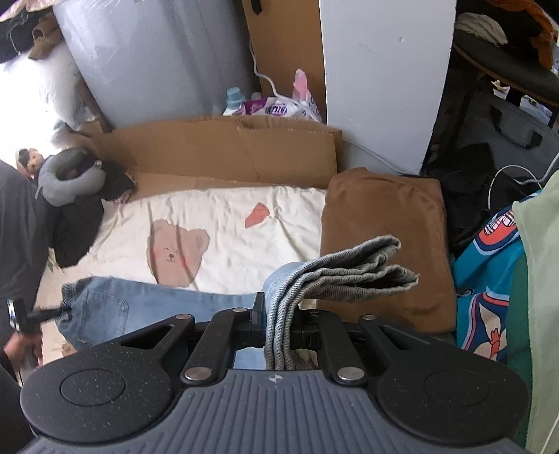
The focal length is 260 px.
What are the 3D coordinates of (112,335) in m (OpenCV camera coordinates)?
(-0.422, 0.243, 0.547)

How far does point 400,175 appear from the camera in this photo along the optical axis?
56.0 cm

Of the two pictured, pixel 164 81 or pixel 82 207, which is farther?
pixel 82 207

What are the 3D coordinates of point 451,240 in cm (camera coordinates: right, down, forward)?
(37.2, 0.1, 47.7)

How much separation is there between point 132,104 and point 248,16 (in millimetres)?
442

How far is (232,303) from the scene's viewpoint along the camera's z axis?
0.57 m

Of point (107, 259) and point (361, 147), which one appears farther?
point (107, 259)

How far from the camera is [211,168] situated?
0.77m

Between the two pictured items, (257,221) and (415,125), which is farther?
(257,221)

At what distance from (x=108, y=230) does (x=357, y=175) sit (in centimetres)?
76.0

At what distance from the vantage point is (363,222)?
48.9 cm

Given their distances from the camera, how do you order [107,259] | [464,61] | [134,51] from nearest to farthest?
1. [464,61]
2. [134,51]
3. [107,259]

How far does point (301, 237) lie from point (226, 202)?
243mm

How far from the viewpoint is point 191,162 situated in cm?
77.2

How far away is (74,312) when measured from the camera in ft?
1.85

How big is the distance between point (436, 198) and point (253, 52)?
2.238ft

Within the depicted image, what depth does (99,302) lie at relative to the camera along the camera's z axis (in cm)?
58.5

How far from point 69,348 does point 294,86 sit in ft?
3.25

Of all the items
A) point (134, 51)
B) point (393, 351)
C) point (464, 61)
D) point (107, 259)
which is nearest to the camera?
point (393, 351)

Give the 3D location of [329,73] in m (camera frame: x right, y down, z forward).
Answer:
(0.098, -0.317, 0.422)

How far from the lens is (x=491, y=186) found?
0.50 m

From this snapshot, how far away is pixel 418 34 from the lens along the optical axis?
11.74 inches

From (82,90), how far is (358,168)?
91.1 centimetres
